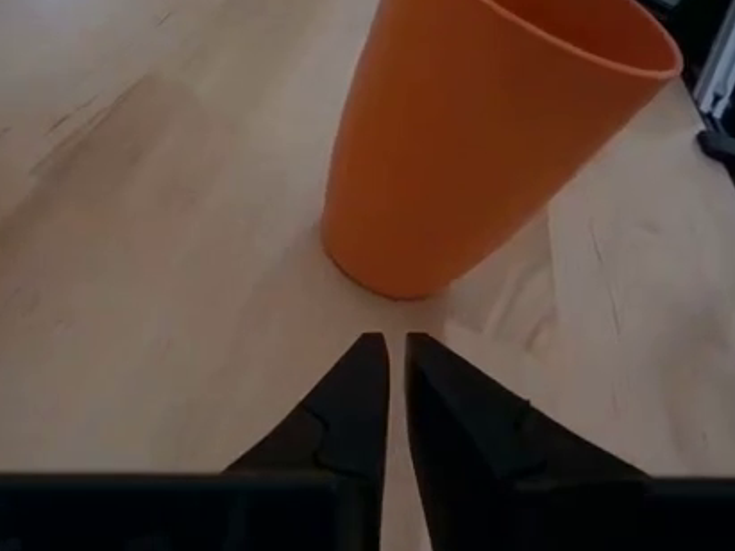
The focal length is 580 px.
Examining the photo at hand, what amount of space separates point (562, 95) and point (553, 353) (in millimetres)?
115

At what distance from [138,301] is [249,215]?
2.10 inches

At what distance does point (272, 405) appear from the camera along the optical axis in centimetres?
16.1

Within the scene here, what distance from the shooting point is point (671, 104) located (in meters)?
0.445

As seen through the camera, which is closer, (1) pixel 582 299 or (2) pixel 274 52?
(1) pixel 582 299

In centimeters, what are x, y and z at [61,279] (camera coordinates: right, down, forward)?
(-8.6, 0.1, 15.9)

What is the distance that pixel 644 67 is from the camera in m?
0.155

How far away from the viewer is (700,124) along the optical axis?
442 millimetres

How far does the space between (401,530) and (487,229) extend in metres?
0.086

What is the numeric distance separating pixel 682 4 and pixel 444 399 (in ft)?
1.896

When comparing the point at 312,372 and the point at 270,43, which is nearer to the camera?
the point at 312,372

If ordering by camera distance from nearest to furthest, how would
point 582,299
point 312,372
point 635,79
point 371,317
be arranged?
1. point 635,79
2. point 312,372
3. point 371,317
4. point 582,299

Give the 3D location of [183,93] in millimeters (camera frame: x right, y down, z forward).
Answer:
(-75, -74, 231)

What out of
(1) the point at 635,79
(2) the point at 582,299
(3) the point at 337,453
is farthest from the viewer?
(2) the point at 582,299

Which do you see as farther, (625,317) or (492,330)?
(625,317)

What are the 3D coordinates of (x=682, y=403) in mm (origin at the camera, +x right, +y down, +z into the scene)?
(122, 50, 230)

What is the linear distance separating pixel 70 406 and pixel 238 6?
229mm

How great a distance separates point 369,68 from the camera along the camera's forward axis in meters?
0.157

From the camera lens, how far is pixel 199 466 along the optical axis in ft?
0.468

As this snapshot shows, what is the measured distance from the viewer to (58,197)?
0.576 feet

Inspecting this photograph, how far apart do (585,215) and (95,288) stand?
0.228 m

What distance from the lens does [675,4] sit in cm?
52.9

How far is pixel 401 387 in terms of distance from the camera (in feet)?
0.598
